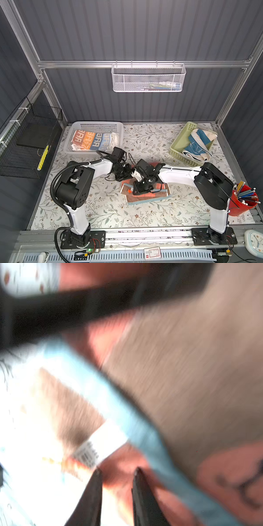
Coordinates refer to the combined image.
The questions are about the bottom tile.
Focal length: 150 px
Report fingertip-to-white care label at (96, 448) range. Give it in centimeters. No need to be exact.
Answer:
2cm
